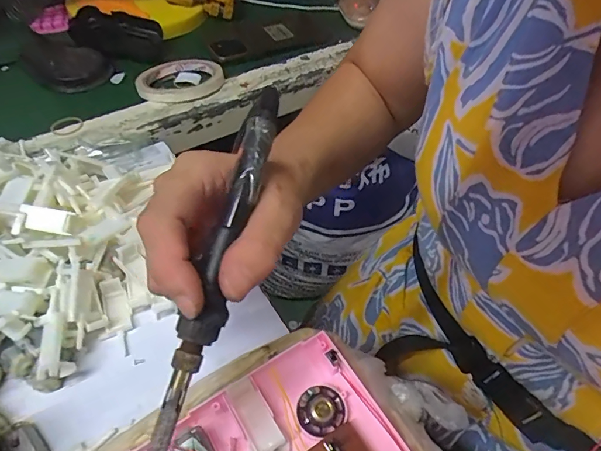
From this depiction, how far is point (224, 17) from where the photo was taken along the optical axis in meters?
0.61

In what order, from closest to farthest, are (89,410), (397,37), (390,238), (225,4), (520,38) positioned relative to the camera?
(520,38), (89,410), (397,37), (390,238), (225,4)

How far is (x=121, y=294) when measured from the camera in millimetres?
326

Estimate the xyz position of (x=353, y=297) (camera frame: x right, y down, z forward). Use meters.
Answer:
(0.053, 0.072, 0.413)

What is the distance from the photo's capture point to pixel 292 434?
9.66 inches

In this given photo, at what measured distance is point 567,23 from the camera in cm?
17.8

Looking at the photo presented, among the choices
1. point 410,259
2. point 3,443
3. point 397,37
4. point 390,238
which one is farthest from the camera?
point 390,238

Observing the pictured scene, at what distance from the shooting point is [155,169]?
0.41 metres

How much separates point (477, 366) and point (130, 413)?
252mm

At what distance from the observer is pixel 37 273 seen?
0.996 ft

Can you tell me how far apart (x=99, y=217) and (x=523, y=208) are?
315 mm

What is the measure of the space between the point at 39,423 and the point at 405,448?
231mm

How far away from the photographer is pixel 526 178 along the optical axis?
203 millimetres

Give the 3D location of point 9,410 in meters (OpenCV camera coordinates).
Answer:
(-0.192, 0.122, 0.273)

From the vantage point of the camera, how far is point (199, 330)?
0.18 m

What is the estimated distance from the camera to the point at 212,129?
0.48m

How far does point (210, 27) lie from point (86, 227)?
0.40 metres

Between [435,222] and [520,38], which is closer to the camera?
[520,38]

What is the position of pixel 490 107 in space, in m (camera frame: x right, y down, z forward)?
(0.099, -0.061, 0.215)

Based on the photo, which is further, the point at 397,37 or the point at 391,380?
the point at 397,37

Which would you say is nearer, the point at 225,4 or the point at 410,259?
the point at 410,259

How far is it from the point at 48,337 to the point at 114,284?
0.195 ft

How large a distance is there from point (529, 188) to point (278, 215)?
0.12 m
